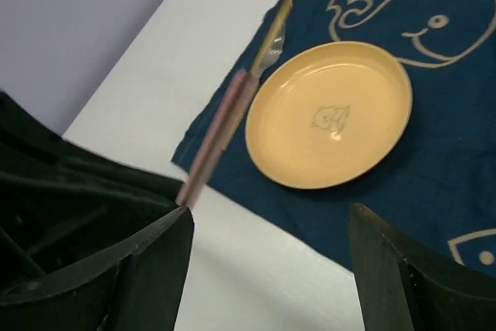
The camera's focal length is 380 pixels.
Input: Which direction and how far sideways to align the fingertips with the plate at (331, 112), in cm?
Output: right by 6.5 cm
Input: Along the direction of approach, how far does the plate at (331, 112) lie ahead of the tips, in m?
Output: roughly 0.259 m
